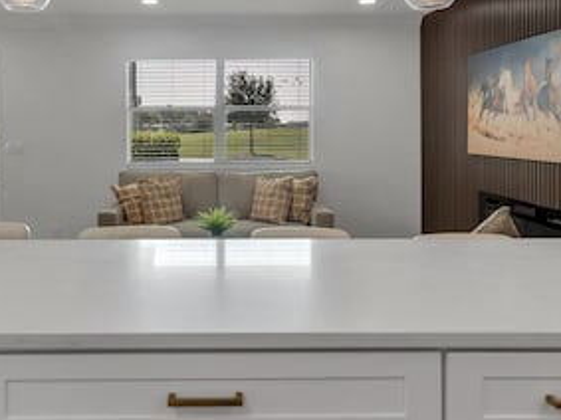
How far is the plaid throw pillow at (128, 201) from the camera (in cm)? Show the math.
Edge pixels: (124, 184), (133, 225)
Real size ≈ 36.7 cm
Size in the image = √((133 - 124)² + (225 - 184)²) = 42 px
Focal length ≈ 590 px
Depth = focal length · real size / size in the image = 590 · 36.7 / 42 = 515.5 cm
